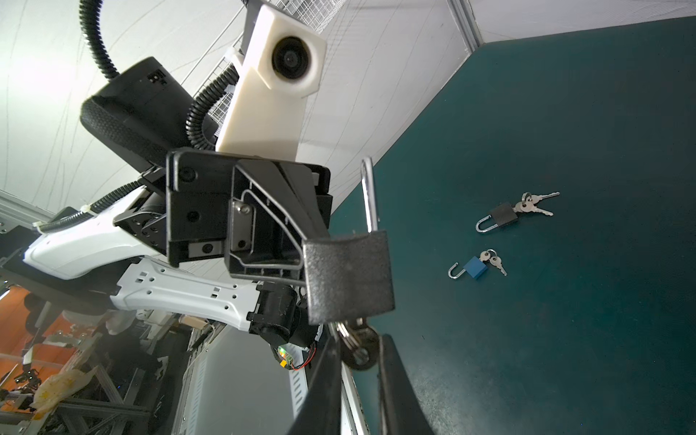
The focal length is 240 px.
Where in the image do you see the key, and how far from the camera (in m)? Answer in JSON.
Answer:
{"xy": [357, 355], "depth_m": 0.082}

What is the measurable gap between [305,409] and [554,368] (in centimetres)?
30.9

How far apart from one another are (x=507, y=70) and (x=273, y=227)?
64.4cm

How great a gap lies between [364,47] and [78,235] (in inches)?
24.53

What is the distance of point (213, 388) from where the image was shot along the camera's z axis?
644mm

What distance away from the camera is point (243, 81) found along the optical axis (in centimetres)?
13.0

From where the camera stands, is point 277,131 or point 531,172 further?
point 531,172

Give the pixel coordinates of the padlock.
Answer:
(346, 275)

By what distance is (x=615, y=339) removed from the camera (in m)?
0.238

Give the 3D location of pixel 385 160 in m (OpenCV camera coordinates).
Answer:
(0.070, -0.130, 0.691)

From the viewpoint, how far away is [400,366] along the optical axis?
0.242 ft

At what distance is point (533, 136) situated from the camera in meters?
0.420

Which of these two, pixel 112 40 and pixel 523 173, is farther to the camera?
pixel 112 40

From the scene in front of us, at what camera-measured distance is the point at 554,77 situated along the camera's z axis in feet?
1.506

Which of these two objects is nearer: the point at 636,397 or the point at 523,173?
the point at 636,397

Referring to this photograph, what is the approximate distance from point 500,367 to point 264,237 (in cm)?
30.3

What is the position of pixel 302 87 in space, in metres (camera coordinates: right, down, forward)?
(-0.034, -0.067, 0.143)

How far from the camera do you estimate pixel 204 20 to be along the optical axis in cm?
49.3

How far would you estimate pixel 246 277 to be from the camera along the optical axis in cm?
13.5
